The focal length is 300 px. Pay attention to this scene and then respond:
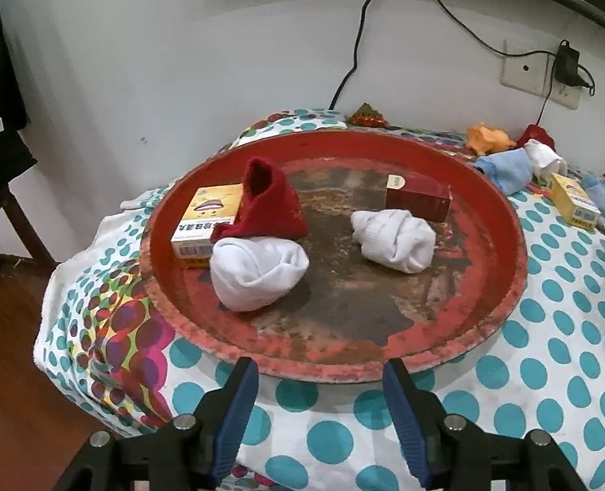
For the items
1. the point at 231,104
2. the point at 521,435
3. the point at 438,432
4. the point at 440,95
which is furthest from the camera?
the point at 231,104

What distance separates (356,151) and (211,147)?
36.4 centimetres

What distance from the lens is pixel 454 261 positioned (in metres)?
0.226

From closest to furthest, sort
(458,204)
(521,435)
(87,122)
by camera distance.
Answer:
1. (521,435)
2. (458,204)
3. (87,122)

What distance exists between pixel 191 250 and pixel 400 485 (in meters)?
0.217

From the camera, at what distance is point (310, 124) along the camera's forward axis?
0.435 metres

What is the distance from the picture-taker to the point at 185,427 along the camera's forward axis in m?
0.067

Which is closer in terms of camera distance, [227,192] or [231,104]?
[227,192]

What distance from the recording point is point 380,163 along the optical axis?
366mm

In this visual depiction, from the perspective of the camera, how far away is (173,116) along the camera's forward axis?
1.878ft

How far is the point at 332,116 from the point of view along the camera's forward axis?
0.460m

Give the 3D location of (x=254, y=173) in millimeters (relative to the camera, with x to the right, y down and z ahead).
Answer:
(-30, -45, 185)

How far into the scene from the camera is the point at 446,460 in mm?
56

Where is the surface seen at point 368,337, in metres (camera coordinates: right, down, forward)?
(0.042, 0.058, 0.181)

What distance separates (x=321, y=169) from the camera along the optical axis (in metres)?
0.361

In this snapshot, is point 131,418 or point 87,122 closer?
point 131,418

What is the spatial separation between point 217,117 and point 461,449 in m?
0.631

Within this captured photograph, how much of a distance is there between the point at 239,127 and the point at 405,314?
510 mm

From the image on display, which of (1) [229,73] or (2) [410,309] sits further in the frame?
(1) [229,73]

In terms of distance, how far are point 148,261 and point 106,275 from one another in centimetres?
28.6

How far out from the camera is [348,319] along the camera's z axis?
193mm

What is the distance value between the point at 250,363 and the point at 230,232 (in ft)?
0.337

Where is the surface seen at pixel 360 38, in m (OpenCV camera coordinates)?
(0.088, -0.345, 0.406)
